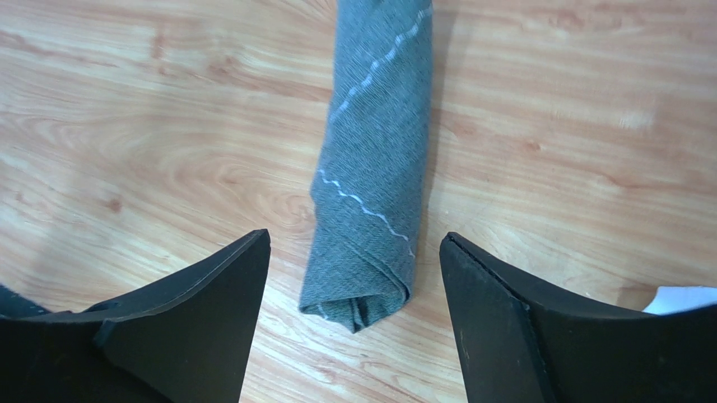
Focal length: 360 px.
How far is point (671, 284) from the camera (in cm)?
21.9
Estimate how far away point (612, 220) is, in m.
0.234
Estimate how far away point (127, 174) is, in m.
0.349
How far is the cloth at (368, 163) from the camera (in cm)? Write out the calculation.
Actual span: about 7.5 cm
Endpoints: (319, 158), (424, 169)
Span in the image = sqrt((424 - 319)^2 + (169 - 158)^2) = 106 px
Depth = focal length * actual span / span in the image = 360 * 7.5 / 106 = 25.5 cm
